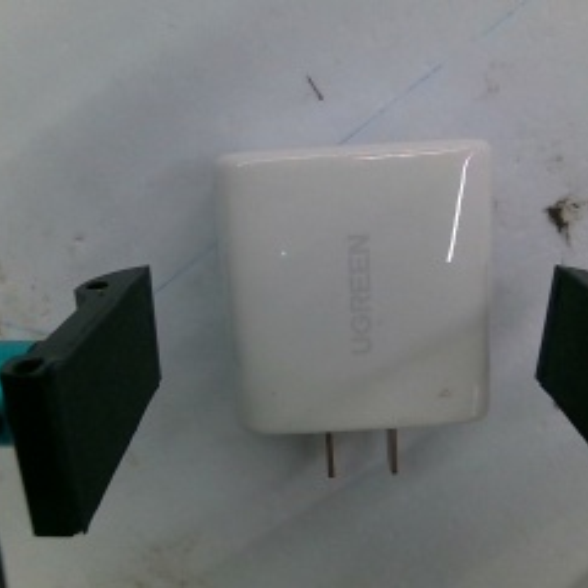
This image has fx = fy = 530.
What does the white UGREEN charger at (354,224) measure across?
~4.2 cm
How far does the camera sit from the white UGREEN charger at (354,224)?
~8.5 cm
